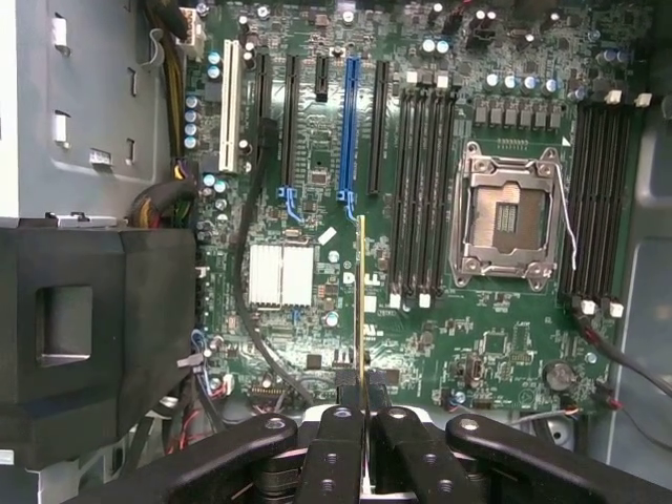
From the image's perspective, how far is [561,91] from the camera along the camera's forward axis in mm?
287

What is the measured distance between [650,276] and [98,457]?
1.167 ft

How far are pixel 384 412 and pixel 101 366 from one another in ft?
0.431

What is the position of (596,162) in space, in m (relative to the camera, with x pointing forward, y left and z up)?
(0.289, -0.185, 0.067)

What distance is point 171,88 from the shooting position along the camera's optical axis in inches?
10.64

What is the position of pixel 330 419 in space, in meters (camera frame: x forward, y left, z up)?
(0.106, 0.001, -0.042)

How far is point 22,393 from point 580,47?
37.3 cm

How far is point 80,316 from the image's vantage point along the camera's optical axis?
170 mm

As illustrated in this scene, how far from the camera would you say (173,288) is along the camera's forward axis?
238 millimetres

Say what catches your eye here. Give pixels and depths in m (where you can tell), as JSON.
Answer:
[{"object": "ram", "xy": [362, 305]}, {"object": "motherboard", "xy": [504, 347], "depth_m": 0.304}]

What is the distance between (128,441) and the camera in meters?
0.245

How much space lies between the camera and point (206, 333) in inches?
11.89

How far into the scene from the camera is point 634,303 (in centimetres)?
29.0

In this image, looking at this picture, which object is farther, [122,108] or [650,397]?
[650,397]

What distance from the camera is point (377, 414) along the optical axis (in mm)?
112

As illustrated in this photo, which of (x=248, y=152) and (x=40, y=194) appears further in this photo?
(x=248, y=152)

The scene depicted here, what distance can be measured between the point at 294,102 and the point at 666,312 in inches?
11.06

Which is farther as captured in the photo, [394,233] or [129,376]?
[394,233]
